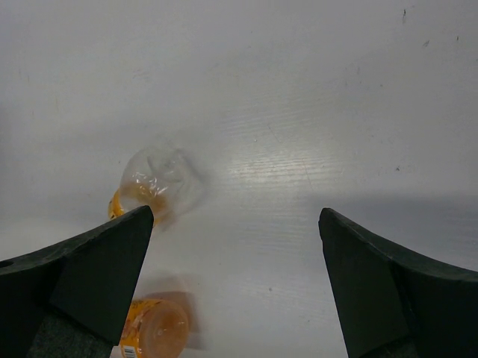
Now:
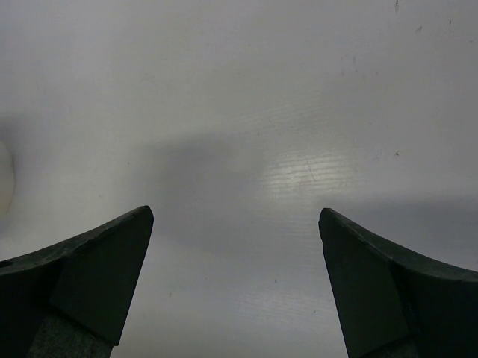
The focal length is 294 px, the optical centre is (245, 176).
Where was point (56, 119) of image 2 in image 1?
[42, 111]
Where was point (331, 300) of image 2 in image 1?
[325, 309]
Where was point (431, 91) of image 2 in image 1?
[434, 107]
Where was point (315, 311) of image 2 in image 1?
[309, 319]
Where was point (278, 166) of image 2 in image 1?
[276, 174]
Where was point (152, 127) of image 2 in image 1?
[146, 126]
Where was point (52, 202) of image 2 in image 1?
[38, 197]
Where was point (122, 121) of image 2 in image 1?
[114, 117]
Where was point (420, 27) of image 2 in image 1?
[427, 42]
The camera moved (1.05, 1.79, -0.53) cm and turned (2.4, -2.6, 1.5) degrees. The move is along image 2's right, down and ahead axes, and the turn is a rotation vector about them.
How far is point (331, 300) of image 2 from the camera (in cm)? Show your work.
Match in image 1: (325, 309)
Lens distortion: small
With the camera's turn undone = (325, 309) rotated by (-2.4, 2.6, -1.5) degrees = (345, 324)
Disparity in y = 324 - 300 = 24 px
Pixels from centre = 324 - 176 = 148 px
Depth = (focal length * move down - pixels from centre * move ahead) / disparity = (294 * 1.79 - 148 * (-0.53)) / 24 = (526.26 - (-78.44)) / 24 = 604.7 / 24 = 25.2 cm
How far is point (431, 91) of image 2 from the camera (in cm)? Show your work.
Match in image 1: (434, 107)
Lens distortion: small
With the camera's turn undone = (434, 107) rotated by (-2.4, 2.6, -1.5) degrees = (450, 113)
Disparity in y = 113 - 91 = 22 px
Pixels from centre = 113 - 176 = -63 px
Depth = (focal length * move down - pixels from centre * move ahead) / disparity = (294 * 1.79 - (-63) * (-0.53)) / 22 = (526.26 - 33.39) / 22 = 492.87 / 22 = 22.4 cm
